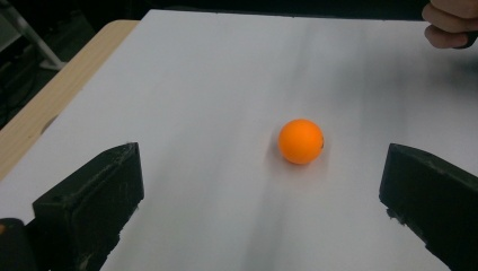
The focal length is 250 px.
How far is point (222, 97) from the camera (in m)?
0.292
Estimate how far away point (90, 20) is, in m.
1.248
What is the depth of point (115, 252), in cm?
20.5
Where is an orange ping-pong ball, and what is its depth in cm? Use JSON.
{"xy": [301, 137], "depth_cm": 20.4}
